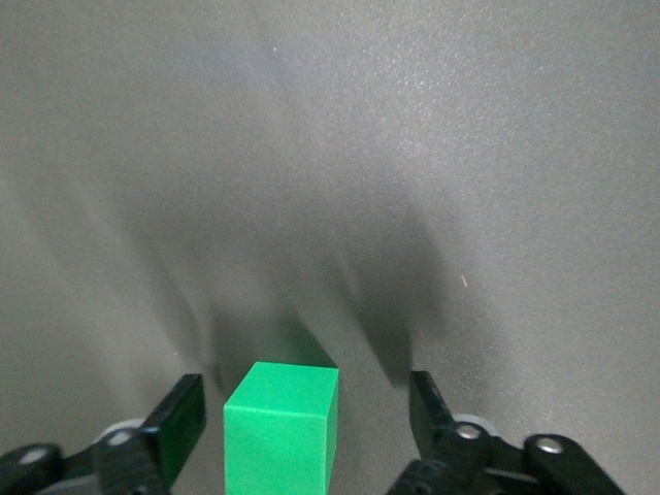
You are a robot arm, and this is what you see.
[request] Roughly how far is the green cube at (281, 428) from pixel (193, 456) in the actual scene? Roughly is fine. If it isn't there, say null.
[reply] The vector from the green cube at (281, 428) to pixel (193, 456) has a length of 67 millimeters.
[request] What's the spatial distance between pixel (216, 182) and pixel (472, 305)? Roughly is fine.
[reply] Going straight from pixel (216, 182) to pixel (472, 305) covers 105 millimeters.
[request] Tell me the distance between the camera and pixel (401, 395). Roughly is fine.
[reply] The estimated depth of pixel (401, 395) from the camera is 154 millimeters.
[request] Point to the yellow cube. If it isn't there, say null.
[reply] null
